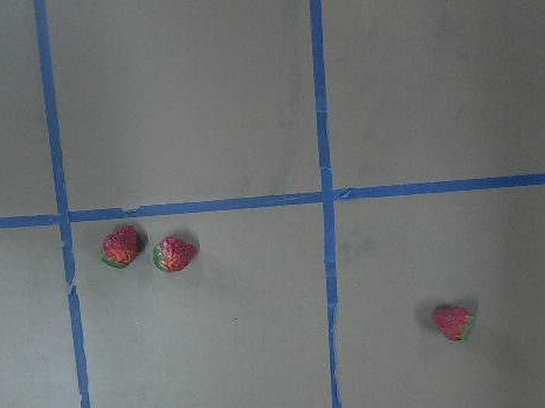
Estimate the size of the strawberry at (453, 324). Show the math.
True size ≈ 3.1 cm
Edge pixels: (453, 306), (453, 340)
Apparent size = 340 - 306 = 34 px
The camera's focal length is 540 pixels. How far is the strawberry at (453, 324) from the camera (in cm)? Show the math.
Distance from the camera = focal length × true size / apparent size = 540 × 3.1 / 34 = 49.2 cm
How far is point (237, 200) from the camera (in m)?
0.500
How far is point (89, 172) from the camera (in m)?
0.496
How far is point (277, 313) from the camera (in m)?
0.514
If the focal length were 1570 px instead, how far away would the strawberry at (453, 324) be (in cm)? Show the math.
Distance from the camera = focal length × true size / apparent size = 1570 × 3.1 / 34 = 143.1 cm
